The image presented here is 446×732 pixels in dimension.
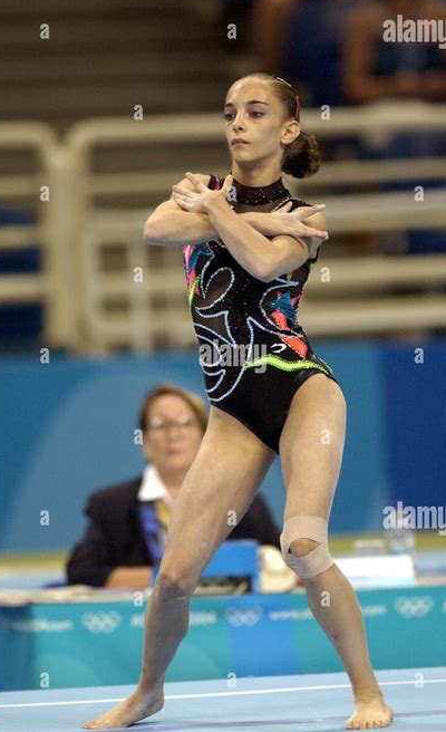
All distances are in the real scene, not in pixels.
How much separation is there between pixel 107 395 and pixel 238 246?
475 centimetres

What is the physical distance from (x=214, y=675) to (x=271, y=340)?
216 centimetres

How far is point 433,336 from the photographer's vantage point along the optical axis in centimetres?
1020

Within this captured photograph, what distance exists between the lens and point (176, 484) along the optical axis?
23.0ft

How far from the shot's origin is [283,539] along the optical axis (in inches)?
182

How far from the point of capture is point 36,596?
647 cm

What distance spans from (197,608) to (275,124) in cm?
230

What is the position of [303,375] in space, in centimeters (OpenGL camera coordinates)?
(23, -3, -475)

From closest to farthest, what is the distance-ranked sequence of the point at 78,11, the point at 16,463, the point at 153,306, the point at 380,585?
the point at 380,585
the point at 16,463
the point at 153,306
the point at 78,11

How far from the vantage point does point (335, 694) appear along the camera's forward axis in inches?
217

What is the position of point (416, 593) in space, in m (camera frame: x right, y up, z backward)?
(0.75, -0.88, -6.56)

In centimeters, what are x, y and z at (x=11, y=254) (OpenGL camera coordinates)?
(-123, 65, -988)

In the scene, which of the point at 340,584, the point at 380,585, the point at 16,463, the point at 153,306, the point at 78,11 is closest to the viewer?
the point at 340,584

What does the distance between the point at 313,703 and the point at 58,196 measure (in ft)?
15.5

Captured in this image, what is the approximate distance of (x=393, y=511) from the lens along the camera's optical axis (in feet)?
29.4

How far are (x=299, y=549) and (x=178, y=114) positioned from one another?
8.48 metres

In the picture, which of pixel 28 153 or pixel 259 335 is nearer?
pixel 259 335

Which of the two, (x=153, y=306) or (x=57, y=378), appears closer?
(x=57, y=378)

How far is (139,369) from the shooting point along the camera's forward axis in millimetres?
9253

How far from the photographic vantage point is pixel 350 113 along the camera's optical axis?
10.3 m

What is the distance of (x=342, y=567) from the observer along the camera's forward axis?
6645mm

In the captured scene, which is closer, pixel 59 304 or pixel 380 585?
pixel 380 585

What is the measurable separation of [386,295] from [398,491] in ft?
6.90
